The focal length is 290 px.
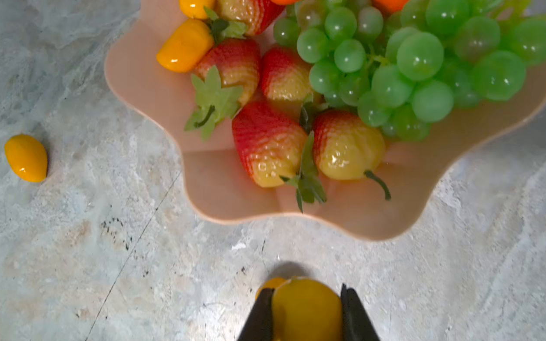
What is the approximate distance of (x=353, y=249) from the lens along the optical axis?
209 millimetres

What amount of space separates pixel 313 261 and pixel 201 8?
0.587 ft

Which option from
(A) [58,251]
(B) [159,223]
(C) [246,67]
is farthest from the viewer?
(A) [58,251]

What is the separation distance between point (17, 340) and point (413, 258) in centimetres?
32.0

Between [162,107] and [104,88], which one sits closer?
[162,107]

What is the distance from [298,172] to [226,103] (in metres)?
0.061

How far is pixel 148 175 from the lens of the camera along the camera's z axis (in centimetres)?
24.8

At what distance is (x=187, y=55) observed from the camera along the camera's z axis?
187mm

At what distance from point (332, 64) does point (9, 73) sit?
0.979 ft

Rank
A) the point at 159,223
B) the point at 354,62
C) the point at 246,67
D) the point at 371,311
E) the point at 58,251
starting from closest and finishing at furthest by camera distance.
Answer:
1. the point at 354,62
2. the point at 246,67
3. the point at 371,311
4. the point at 159,223
5. the point at 58,251

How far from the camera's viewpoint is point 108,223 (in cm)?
25.6

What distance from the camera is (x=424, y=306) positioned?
0.650ft

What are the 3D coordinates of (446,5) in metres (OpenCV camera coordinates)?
(0.076, -0.067, 0.115)

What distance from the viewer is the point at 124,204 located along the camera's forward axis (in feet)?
0.829

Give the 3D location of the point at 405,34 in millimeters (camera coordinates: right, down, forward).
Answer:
(57, -54, 116)

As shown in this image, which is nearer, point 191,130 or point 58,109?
point 191,130

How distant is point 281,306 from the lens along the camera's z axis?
8.6cm

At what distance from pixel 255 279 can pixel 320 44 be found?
16.0 centimetres

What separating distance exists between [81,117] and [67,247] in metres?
0.101

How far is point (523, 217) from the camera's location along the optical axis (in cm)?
18.2

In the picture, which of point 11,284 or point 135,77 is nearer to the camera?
point 135,77

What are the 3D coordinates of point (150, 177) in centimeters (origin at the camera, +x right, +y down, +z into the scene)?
(-9.7, 0.3, 24.8)

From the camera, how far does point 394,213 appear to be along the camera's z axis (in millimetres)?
139
